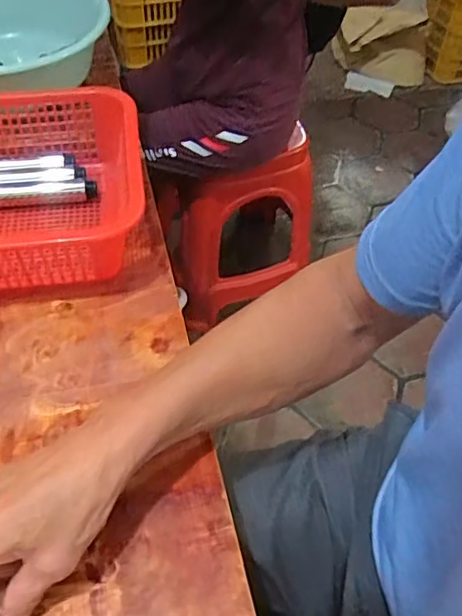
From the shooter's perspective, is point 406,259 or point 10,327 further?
point 10,327

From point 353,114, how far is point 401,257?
1.692 meters

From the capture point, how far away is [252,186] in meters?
1.097

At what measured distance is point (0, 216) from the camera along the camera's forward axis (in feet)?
2.005

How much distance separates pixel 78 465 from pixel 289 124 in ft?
2.687

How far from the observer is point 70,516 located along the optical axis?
352 mm

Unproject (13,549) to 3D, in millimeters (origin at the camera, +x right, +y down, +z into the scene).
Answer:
(-127, 141, 342)

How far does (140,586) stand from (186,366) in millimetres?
149

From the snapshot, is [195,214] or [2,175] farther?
[195,214]

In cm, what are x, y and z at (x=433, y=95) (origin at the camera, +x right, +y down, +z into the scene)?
(68.7, -72.3, 193.9)

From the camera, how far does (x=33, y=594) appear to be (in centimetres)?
35.8

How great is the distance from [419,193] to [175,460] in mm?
265

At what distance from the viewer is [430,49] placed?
1860 millimetres

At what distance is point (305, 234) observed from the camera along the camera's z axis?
1284 mm

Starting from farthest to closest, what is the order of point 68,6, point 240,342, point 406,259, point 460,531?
point 68,6, point 240,342, point 406,259, point 460,531

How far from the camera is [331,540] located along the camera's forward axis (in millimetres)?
521

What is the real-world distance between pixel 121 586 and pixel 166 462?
0.295 ft

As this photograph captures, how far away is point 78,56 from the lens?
70.4 centimetres

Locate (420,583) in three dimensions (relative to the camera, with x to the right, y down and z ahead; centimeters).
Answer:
(11.6, 16.9, 36.9)

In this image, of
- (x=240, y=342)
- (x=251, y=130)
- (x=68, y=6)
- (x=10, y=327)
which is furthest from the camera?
(x=251, y=130)

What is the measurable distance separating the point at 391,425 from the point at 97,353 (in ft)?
0.911

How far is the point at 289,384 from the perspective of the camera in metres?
0.441

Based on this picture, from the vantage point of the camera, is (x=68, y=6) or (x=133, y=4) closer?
(x=68, y=6)
